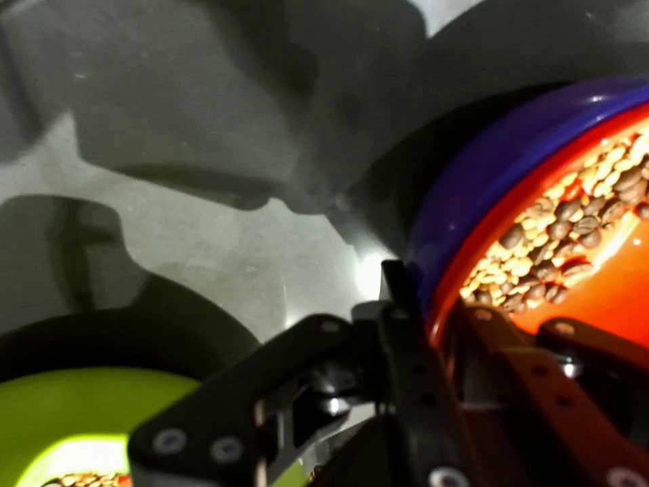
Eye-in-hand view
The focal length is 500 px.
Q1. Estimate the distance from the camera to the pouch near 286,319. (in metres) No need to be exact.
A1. can't see any pouch

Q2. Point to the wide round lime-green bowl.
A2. 61,406

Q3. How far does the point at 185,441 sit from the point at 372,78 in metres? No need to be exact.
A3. 0.12 m

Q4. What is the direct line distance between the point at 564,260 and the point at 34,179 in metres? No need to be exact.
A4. 0.19 m

